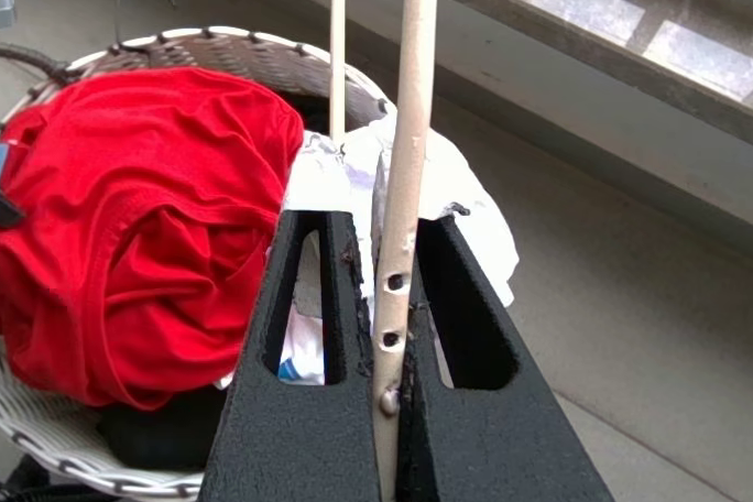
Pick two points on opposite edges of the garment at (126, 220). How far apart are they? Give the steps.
Physical size: about 22.7 cm
Endpoints: (76, 397), (170, 68)
Size in the image = sqrt((170 - 76)^2 + (397 - 68)^2) = 342 px
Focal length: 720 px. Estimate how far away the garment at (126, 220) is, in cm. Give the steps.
Depth = focal length * physical size / size in the image = 720 * 22.7 / 342 = 47.8 cm
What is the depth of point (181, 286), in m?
0.450
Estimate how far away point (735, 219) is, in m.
0.708
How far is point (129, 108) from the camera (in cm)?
47.9
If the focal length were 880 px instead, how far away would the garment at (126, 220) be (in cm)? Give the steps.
Depth = focal length * physical size / size in the image = 880 * 22.7 / 342 = 58.4 cm
